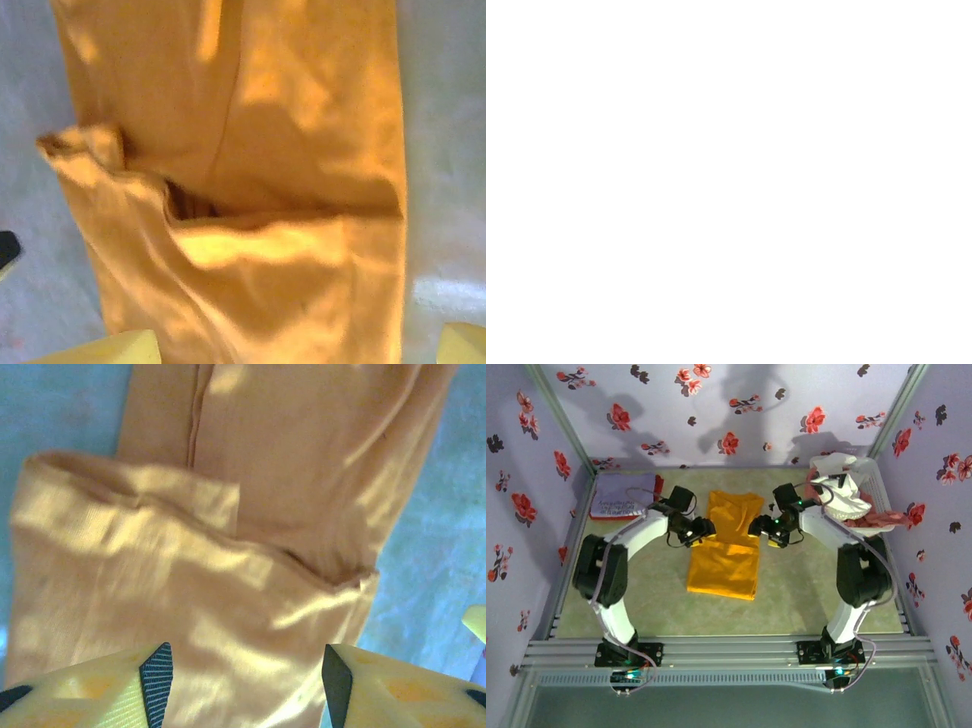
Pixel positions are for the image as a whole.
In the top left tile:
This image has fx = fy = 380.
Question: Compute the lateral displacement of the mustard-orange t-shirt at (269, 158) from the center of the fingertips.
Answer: Left by 1.2 centimeters.

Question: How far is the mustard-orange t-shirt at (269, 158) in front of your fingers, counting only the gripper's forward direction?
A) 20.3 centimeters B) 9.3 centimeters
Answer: B

